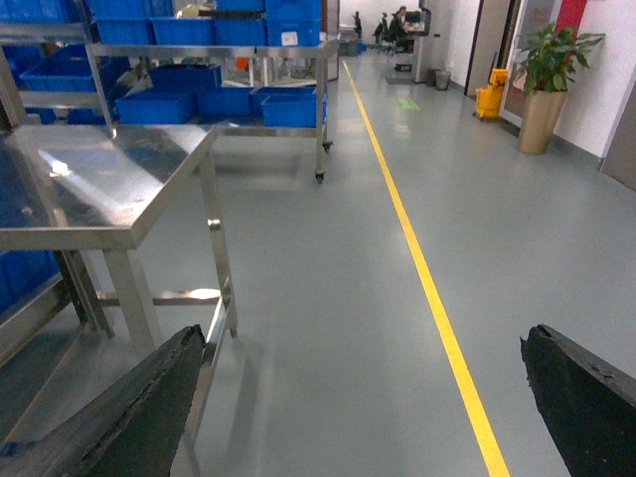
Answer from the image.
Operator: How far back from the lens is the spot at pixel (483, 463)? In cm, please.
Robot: 108.5 cm
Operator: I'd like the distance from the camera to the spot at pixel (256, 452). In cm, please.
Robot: 110.8 cm
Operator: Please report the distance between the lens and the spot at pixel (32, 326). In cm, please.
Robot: 122.4 cm
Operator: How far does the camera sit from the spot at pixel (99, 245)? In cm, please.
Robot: 60.1 cm
